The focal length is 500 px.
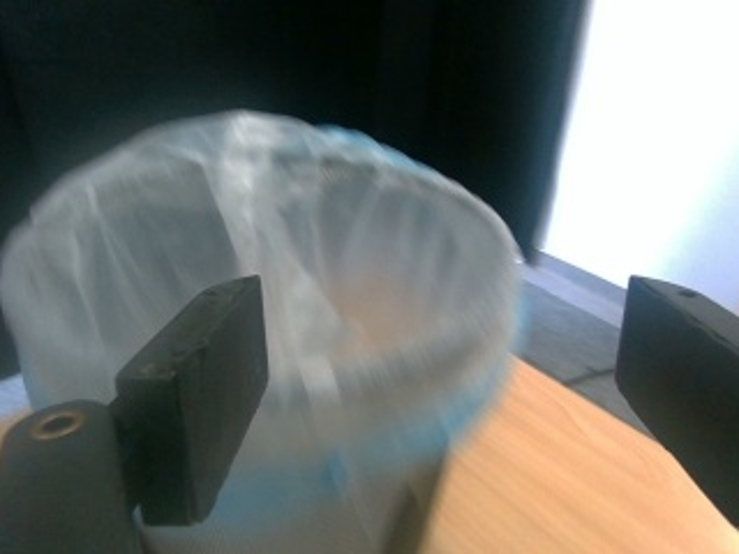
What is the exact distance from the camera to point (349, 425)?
175 millimetres

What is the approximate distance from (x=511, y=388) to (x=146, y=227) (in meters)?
0.407

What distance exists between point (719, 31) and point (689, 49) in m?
0.083

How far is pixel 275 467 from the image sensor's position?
173mm

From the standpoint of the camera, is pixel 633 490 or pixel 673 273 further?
pixel 673 273

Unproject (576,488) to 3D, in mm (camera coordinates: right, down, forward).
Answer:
(186, 190, 438)

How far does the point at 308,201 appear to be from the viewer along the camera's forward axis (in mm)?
351

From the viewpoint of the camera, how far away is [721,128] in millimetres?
1413

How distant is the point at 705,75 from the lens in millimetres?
1394

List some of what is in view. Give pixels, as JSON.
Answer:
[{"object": "bag-lined bin", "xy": [354, 345]}]

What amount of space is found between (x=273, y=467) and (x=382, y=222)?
200 mm

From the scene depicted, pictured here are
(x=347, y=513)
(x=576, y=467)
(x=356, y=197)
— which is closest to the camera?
(x=347, y=513)

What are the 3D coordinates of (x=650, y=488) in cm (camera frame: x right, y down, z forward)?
(25.4, 19.2, 43.8)

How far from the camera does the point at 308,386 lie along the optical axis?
16.4cm

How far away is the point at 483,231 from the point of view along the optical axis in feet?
0.910

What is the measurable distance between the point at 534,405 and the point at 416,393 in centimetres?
38.9

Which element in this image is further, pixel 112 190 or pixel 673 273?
pixel 673 273

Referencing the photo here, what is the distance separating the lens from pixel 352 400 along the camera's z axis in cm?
17.0
